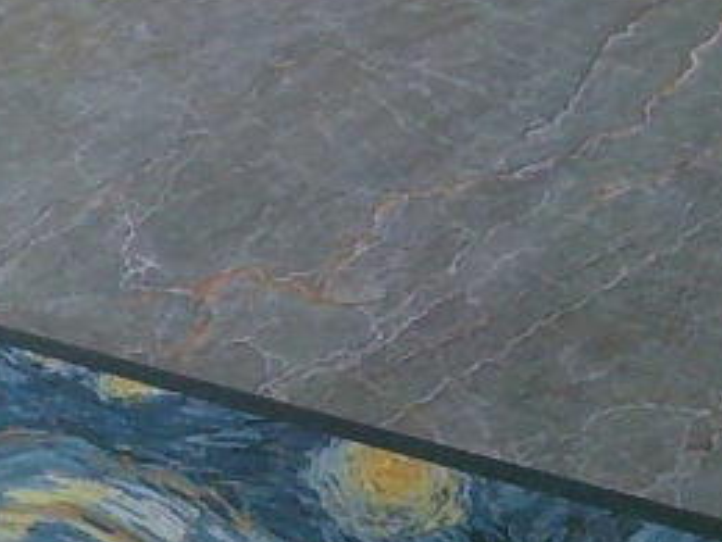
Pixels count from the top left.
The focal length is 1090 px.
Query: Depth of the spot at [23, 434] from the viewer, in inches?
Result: 9 in
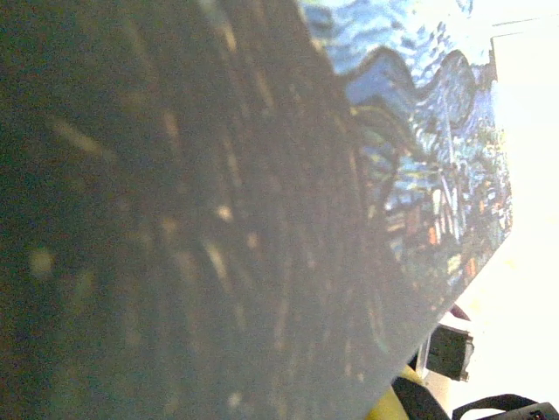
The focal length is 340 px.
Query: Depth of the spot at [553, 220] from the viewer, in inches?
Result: 22 in
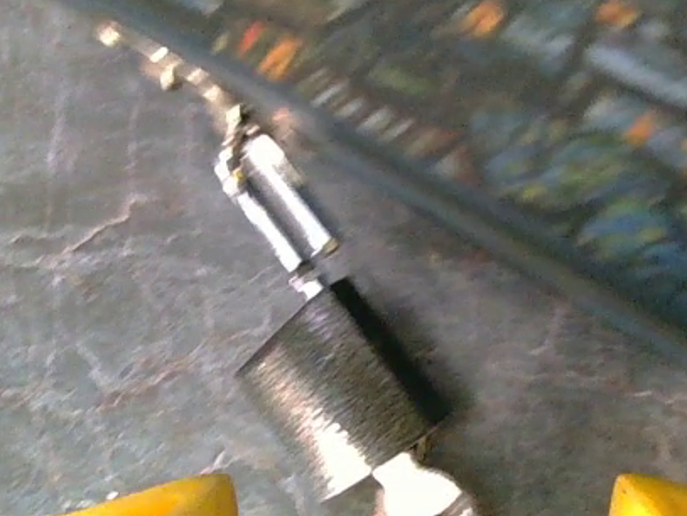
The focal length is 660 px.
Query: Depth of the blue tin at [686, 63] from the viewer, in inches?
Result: 2 in
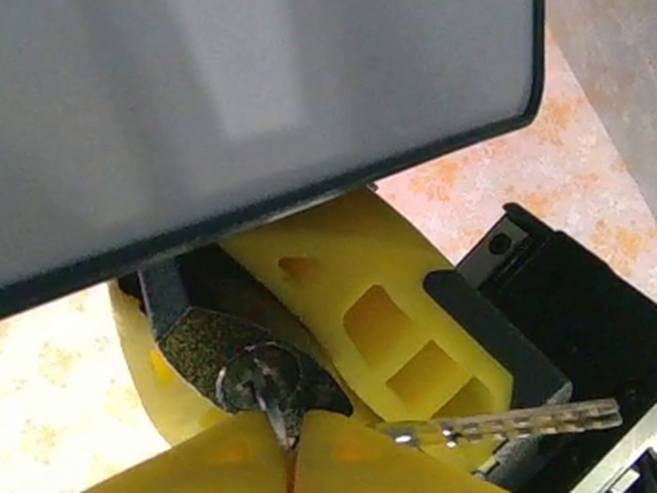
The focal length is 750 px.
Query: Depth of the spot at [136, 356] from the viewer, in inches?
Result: 5 in
